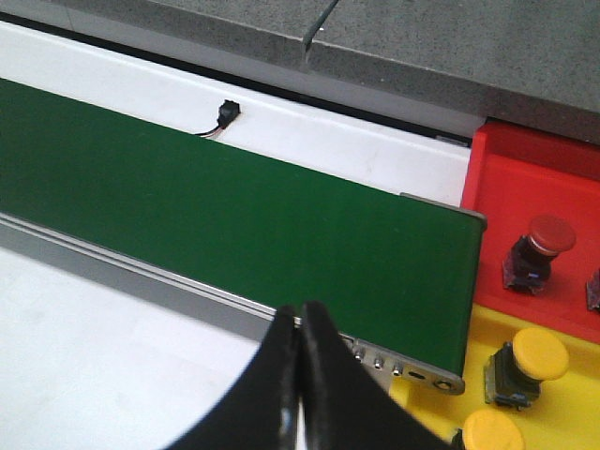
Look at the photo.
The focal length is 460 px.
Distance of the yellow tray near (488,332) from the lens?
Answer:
39.8 centimetres
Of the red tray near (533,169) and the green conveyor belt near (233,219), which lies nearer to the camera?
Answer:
The green conveyor belt
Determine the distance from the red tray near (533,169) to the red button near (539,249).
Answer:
18.9 centimetres
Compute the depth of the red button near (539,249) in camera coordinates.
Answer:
39.1 centimetres
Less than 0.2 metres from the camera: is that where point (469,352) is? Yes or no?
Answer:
No
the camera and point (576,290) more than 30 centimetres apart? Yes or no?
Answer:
Yes
